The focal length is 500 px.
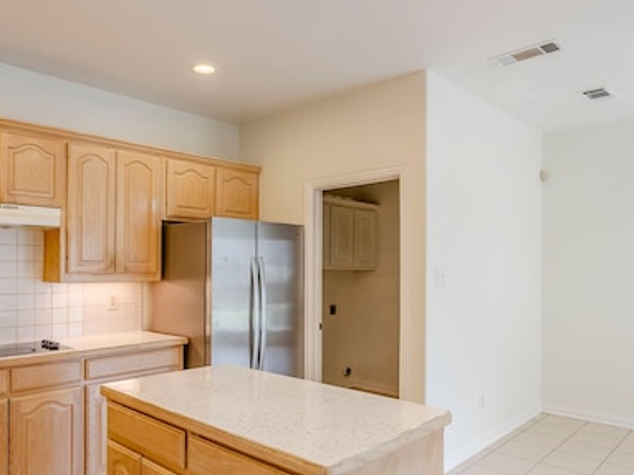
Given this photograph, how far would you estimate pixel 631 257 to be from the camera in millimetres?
4481

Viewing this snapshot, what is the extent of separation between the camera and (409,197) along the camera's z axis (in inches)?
135

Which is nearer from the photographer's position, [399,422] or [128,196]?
[399,422]

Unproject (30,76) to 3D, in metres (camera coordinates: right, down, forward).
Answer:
(-1.93, -1.07, 3.41)

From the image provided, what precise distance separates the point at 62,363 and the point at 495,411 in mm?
3317

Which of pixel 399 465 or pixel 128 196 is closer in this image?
pixel 399 465

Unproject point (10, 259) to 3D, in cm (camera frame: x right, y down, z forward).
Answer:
(-199, 15, 317)

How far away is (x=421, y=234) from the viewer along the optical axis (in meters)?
3.35

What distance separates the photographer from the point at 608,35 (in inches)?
116

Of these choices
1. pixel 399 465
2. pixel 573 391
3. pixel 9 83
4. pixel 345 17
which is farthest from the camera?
pixel 573 391

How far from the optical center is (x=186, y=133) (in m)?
4.31

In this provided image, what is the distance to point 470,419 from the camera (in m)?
3.70

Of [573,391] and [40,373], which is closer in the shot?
[40,373]

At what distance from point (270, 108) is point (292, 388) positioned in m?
2.78

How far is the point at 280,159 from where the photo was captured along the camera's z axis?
4.26 m

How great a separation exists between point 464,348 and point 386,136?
5.41 feet

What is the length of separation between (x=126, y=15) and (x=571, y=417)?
16.0ft

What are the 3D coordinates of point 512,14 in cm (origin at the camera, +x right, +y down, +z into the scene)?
(100, -114, 270)

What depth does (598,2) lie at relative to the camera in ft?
8.51

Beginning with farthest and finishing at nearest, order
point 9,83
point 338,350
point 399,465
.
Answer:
point 338,350, point 9,83, point 399,465

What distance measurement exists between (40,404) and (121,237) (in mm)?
1196

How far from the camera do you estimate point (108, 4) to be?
2.58 metres

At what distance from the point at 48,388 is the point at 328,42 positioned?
2.58 metres
